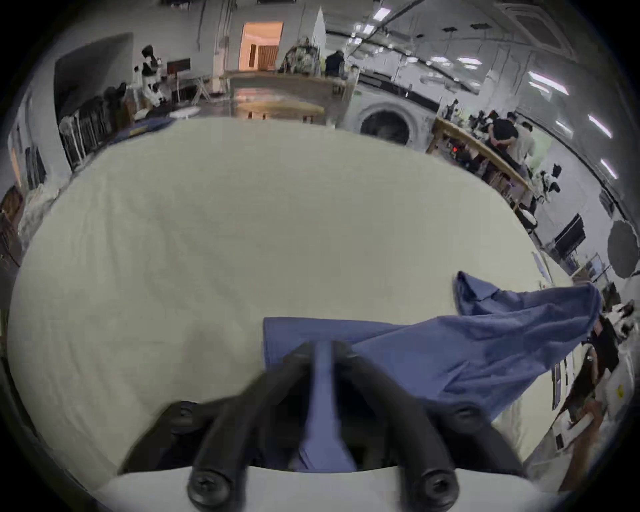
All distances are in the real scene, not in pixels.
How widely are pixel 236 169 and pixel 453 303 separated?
473 mm

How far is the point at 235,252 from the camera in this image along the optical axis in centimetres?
22.8

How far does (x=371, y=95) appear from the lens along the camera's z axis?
2.806ft

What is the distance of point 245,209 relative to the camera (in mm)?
277

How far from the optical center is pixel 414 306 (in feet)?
0.783

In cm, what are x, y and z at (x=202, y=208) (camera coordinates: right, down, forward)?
(-18.8, -7.6, 25.9)

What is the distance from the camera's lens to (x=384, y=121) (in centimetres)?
101.0

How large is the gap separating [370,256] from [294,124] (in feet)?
1.992

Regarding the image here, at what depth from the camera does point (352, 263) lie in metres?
0.259

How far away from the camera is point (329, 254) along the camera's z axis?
260 mm

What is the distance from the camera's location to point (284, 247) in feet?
0.825

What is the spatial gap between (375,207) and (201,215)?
307mm

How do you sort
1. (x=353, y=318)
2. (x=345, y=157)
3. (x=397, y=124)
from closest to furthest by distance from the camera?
(x=353, y=318) < (x=345, y=157) < (x=397, y=124)

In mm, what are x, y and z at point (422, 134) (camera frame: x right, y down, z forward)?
(711, -848, 1023)

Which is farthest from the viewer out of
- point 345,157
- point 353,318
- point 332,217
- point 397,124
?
point 397,124

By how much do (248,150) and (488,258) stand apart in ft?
2.128

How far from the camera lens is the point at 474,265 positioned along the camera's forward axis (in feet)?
1.053

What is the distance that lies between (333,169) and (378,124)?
0.999 meters

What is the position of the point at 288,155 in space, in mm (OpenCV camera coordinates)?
(-78, -245, 413)

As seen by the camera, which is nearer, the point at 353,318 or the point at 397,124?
the point at 353,318

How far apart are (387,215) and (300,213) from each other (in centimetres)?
16.8

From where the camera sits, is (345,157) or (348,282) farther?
(345,157)

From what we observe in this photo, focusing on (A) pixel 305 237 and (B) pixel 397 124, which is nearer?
(A) pixel 305 237
